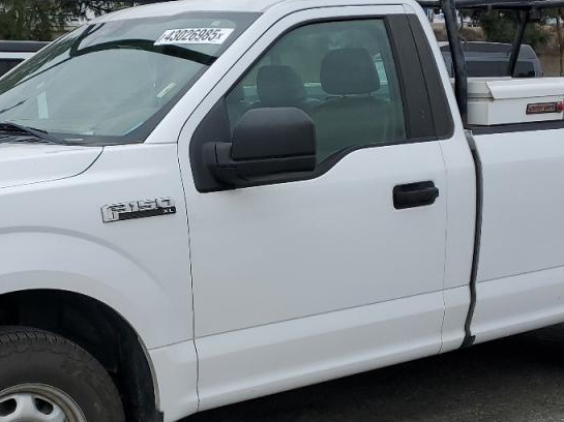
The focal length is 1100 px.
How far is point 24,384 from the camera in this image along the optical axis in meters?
3.51

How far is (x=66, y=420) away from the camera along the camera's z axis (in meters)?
3.70

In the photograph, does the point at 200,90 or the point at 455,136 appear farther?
the point at 455,136

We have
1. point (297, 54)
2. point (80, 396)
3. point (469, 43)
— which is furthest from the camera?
point (469, 43)

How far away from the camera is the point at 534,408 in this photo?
5.65 meters

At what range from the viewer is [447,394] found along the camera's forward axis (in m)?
5.83

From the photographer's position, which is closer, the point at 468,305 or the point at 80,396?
the point at 80,396

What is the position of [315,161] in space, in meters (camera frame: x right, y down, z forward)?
(0.12, -0.18, 4.02)

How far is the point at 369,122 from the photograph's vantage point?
4613 mm

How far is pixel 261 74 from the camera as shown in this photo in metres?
4.30

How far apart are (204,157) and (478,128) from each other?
1.57 m

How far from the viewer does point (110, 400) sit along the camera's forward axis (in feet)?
12.3

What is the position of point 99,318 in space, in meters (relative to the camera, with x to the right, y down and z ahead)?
(-0.66, 0.39, 3.93)

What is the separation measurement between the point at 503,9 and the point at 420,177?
365 centimetres

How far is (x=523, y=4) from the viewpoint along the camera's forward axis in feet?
23.6

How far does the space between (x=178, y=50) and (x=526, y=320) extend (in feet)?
6.95

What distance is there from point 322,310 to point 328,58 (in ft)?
3.43

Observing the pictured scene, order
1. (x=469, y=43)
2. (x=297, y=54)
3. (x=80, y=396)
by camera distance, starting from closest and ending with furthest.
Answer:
(x=80, y=396), (x=297, y=54), (x=469, y=43)

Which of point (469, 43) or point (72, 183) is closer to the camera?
point (72, 183)

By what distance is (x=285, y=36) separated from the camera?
14.4ft

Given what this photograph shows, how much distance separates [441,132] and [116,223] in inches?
66.5

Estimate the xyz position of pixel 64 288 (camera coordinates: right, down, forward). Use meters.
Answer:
(-0.72, 0.26, 3.59)

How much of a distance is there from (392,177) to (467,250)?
569mm
